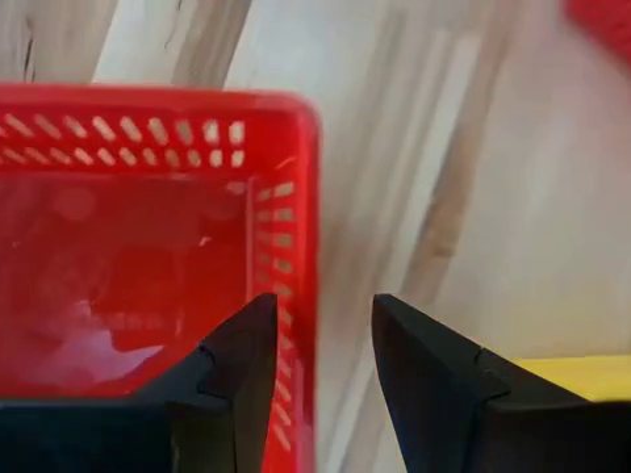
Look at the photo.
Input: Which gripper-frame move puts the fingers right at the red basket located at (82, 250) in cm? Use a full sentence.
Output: To bring the fingertips to the red basket located at (82, 250), the gripper must move 8.4 cm left, 0.2 cm up and 4.1 cm forward.
